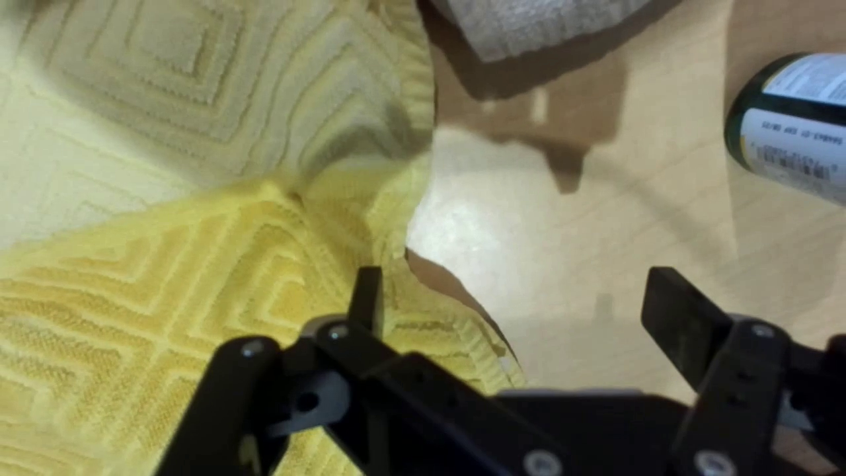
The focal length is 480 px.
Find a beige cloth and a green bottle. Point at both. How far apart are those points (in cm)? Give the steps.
Beige cloth: at (538, 20), depth ≈ 15.0 cm
Green bottle: at (800, 129), depth ≈ 16.6 cm
Offset across the image ≈ 9.8 cm
Depth offset = 16.6 - 15.0 = 1.6 cm
Distance = sqrt(offset across the image^2 + depth offset^2) = sqrt(9.8^2 + 1.6^2) = 9.9 cm
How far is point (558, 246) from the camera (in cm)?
21.5
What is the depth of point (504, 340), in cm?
23.0
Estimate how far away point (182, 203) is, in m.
0.175
